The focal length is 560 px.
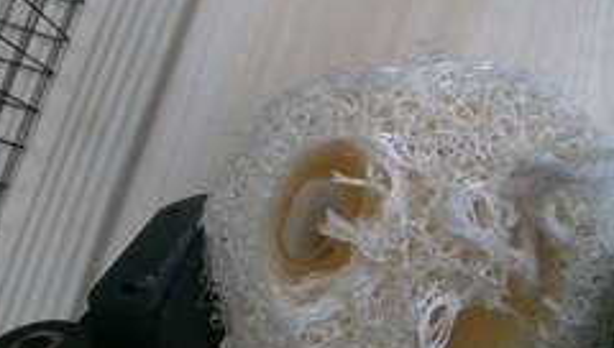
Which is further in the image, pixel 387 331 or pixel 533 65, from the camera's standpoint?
pixel 533 65

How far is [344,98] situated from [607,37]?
0.155m

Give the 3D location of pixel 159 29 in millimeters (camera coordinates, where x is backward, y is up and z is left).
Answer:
(-194, 49, 50)

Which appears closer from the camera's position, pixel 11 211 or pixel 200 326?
pixel 200 326

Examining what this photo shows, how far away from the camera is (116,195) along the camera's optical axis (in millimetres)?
187

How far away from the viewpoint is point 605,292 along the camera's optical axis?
2.96 inches

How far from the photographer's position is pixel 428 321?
2.97 inches

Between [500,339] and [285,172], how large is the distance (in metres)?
0.039

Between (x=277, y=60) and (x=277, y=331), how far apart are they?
0.128 meters

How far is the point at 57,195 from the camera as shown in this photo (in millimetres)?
187

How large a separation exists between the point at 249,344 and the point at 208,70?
128 millimetres

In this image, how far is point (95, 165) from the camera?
0.617 ft

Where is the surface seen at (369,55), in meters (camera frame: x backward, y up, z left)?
(-0.191, 0.041, -0.022)

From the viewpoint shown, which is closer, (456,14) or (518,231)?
(518,231)

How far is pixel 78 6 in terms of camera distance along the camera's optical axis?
7.70 inches

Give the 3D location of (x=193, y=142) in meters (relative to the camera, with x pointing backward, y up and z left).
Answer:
(-0.189, 0.010, 0.038)

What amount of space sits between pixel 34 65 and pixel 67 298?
79mm

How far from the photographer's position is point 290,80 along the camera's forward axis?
191 millimetres

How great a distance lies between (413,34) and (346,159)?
12.5 cm

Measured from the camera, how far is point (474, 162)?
76 millimetres

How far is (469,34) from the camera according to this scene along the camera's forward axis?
19.2 centimetres
